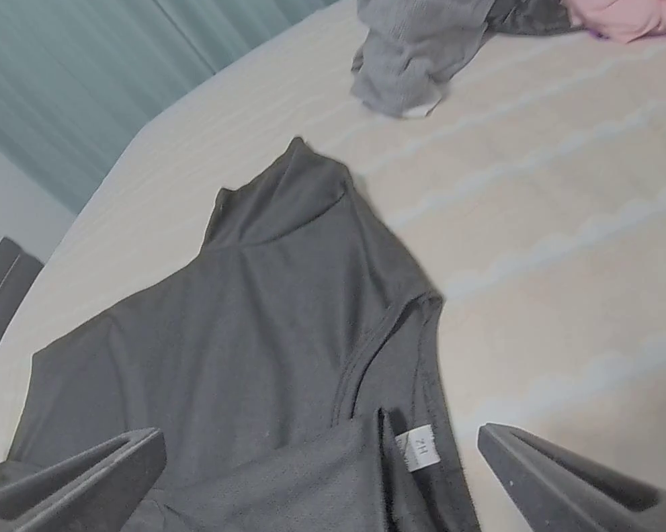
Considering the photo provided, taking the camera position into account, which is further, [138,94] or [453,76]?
[138,94]

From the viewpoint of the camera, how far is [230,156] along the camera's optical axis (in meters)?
0.507

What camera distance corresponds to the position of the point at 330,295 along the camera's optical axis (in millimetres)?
242

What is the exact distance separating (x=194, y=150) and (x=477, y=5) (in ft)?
1.783

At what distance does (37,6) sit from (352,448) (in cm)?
215.6

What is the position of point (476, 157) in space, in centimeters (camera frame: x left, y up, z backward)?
(-11.3, 8.4, -25.7)

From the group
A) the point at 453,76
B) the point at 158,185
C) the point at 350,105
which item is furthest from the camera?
the point at 158,185

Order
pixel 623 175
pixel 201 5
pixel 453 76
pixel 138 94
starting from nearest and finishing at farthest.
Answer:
pixel 623 175
pixel 453 76
pixel 201 5
pixel 138 94

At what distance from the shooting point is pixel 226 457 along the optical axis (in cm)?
20.5

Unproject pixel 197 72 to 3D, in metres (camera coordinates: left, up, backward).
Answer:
(0.631, 0.915, -1.443)

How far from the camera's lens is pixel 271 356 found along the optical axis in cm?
23.7

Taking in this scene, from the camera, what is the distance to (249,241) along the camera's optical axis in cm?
32.8

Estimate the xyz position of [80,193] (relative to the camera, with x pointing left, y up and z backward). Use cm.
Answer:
(176.3, 50.5, -205.3)

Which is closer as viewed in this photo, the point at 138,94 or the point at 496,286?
the point at 496,286

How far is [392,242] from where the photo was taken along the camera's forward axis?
238 mm

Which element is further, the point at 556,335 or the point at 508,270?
the point at 508,270

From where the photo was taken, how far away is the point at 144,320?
0.346 meters

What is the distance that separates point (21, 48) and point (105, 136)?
0.701m

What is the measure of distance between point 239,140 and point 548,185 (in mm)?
466

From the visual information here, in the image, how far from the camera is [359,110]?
1.274 feet

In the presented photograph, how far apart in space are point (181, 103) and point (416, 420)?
1.337m

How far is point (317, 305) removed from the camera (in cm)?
24.3
